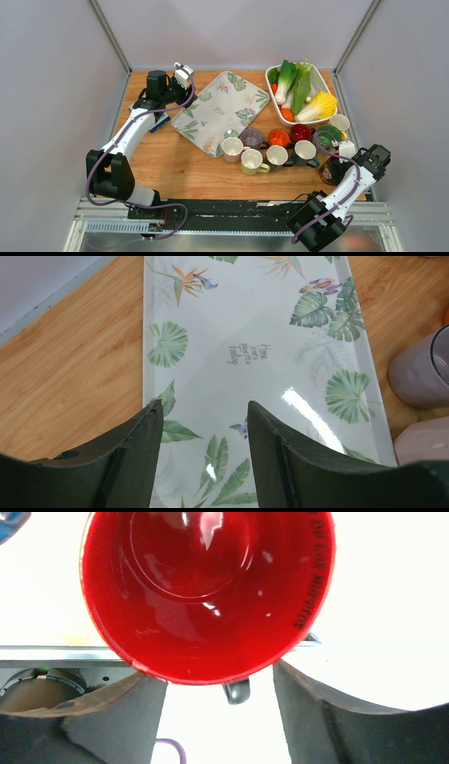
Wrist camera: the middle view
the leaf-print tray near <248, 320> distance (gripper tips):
0.258 m
